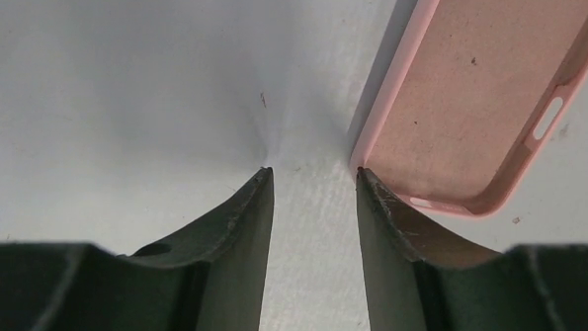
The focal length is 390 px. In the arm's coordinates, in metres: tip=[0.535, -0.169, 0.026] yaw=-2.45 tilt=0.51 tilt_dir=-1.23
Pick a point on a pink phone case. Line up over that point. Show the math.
Pink phone case: at (512, 22)
Spot straight below the gripper: (310, 160)
Error right in the image ~ 0.078 m
Error up in the image ~ 0.054 m
Image right, in the arm's axes = (cos(yaw), sin(yaw)) = (cos(-2.45), sin(-2.45)) = (-0.770, -0.638)
Image up, in the arm's axes = (-sin(yaw), cos(yaw)) = (0.638, -0.770)
Move = error right * image right + error up * image up = 0.078 * (-0.770, -0.638) + 0.054 * (0.638, -0.770) = (-0.026, -0.091) m
Target = tip + move = (0.535, -0.169) + (-0.026, -0.091) = (0.509, -0.260) m
Length of the move = sqrt((-0.026)**2 + (-0.091)**2) = 0.095 m
Already lined up (within 0.02 m)? 0.095 >= 0.02, so no
